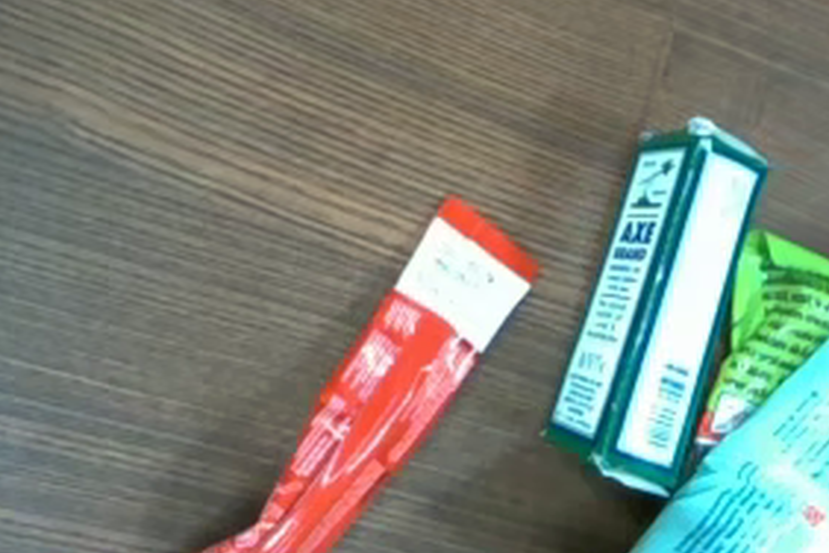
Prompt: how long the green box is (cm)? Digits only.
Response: 9.7

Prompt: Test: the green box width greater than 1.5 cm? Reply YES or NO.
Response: YES.

